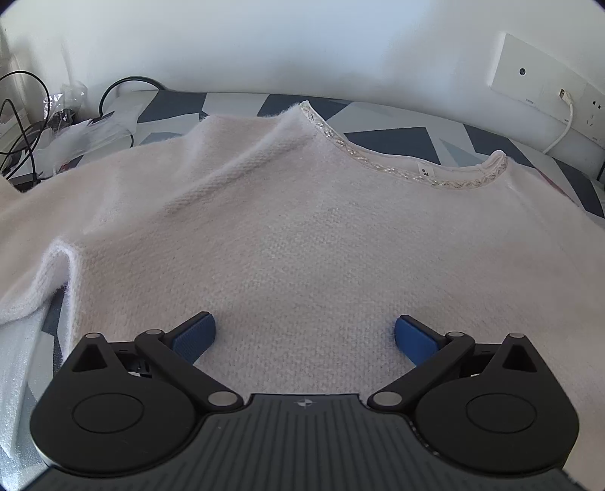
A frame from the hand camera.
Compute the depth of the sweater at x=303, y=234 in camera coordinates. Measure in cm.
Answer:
Roughly 18.9cm
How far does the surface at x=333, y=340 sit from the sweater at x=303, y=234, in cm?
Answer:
Roughly 7.5cm
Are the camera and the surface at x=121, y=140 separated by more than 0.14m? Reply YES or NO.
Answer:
YES
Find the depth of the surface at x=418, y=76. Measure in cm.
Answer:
Roughly 29.1cm
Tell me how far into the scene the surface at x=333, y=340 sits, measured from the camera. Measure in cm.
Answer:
Roughly 14.5cm
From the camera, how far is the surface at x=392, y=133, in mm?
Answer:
Roughly 282mm
